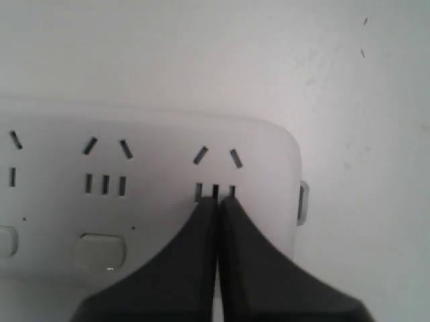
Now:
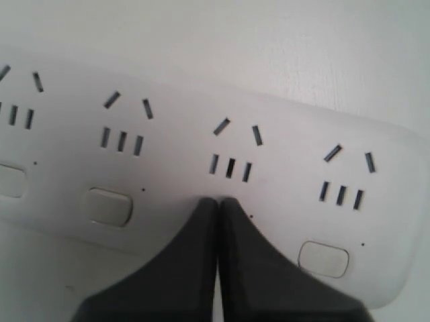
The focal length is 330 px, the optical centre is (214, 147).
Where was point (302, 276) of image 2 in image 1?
on the gripper
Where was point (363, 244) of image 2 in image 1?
hidden
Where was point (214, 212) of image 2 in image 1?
on the gripper
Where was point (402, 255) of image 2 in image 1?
hidden
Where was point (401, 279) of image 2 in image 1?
hidden
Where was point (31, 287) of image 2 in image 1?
out of view
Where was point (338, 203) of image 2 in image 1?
hidden
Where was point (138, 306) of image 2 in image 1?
on the gripper
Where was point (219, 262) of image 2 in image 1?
on the gripper
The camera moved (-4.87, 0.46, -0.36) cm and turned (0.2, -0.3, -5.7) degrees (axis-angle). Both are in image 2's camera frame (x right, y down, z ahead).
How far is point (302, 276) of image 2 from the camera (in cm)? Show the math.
In image 1: it moves with the camera, so can't triangulate
Depth: about 6.9 cm
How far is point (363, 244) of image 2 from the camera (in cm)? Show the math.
In image 1: hidden, so can't triangulate
Depth: about 12.4 cm
